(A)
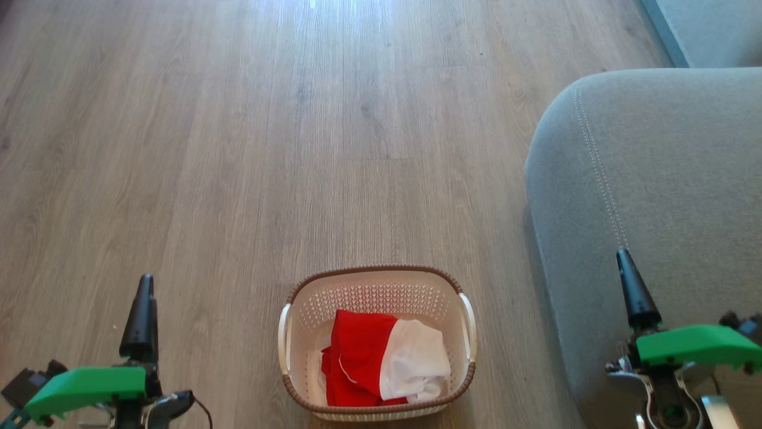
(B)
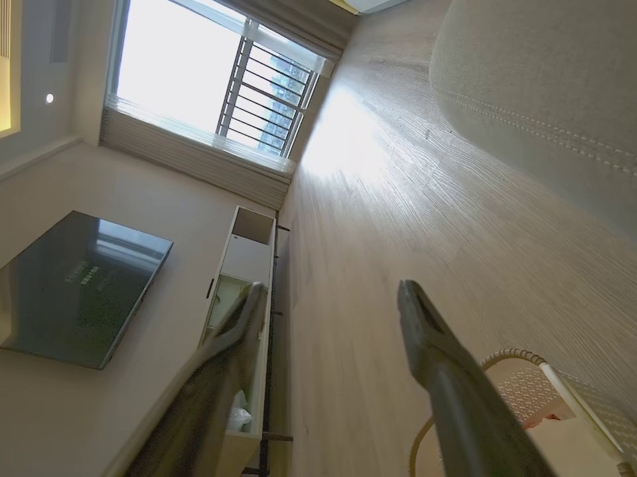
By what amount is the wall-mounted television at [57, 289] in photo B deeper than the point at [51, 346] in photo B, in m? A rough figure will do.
It's 0.3m deeper.
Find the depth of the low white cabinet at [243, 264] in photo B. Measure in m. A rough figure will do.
I'd say 2.1m.
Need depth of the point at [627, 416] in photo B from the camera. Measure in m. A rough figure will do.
The point at [627, 416] in photo B sits about 0.4m away.
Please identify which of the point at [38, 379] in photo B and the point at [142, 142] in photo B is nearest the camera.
That's the point at [38, 379] in photo B.
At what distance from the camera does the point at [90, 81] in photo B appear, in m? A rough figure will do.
It's 3.2m away.
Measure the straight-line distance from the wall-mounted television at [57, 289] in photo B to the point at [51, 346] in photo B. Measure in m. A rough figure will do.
Roughly 0.4m.
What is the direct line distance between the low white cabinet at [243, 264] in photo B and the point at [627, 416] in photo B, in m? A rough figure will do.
2.0m
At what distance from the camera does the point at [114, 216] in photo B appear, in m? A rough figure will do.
Somewhere near 2.7m.
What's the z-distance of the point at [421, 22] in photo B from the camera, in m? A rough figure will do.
Its depth is about 1.5m.
